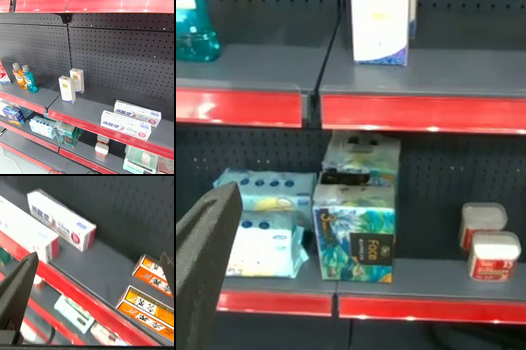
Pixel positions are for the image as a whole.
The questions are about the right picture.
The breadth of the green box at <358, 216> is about 13.0 centimeters.
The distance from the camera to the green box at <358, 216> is 66.8 centimeters.
